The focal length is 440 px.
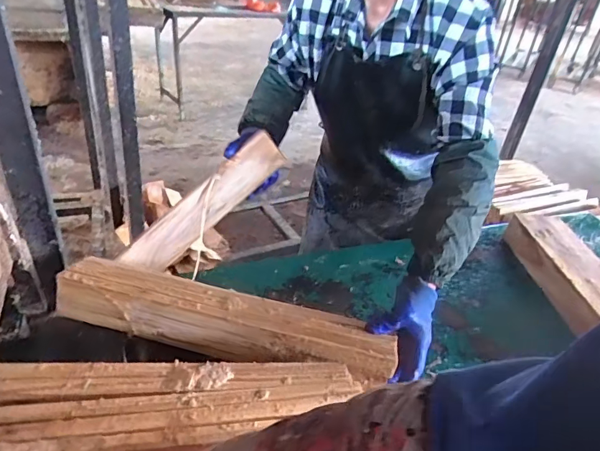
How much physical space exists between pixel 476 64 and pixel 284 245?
1427 millimetres

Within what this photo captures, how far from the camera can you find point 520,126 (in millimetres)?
2259

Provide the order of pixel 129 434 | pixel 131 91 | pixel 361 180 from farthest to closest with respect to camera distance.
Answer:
1. pixel 131 91
2. pixel 361 180
3. pixel 129 434

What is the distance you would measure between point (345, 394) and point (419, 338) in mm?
154

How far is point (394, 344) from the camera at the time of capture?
25.32 inches

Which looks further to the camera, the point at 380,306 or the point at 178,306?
the point at 380,306

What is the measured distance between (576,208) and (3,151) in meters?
1.981

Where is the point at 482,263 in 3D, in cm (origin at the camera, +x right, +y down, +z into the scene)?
(40.4, 8.5, 97.8)

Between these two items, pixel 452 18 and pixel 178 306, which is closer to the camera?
pixel 178 306

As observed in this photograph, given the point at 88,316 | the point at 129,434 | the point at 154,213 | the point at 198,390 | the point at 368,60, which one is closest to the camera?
the point at 129,434

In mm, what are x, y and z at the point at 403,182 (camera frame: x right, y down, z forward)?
(232, -96, 996)

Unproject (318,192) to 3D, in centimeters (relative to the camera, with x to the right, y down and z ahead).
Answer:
(4.9, -8.9, 117.6)

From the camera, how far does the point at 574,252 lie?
94.6cm

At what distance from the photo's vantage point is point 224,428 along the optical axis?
0.511 meters

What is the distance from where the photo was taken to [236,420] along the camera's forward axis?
52.1 centimetres

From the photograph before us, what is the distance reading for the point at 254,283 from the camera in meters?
0.849

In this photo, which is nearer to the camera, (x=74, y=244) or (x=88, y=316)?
(x=88, y=316)

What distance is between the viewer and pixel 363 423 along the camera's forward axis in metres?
0.386

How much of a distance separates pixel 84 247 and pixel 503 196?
6.702 feet

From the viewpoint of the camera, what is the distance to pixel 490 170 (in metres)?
0.727

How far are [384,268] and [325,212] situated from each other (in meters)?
0.287

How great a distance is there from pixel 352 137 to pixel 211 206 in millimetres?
366

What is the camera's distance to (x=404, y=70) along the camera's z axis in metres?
0.806
